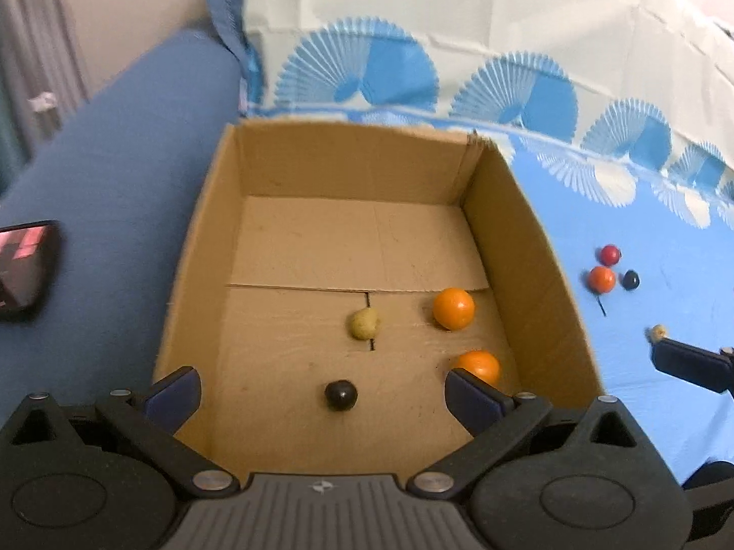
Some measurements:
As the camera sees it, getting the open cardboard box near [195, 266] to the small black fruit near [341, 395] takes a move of 10.6 cm to the right, 9.8 cm down and 1.7 cm forward.
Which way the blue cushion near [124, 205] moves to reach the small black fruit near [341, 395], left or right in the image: right.
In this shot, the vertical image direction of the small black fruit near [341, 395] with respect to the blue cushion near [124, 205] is down.
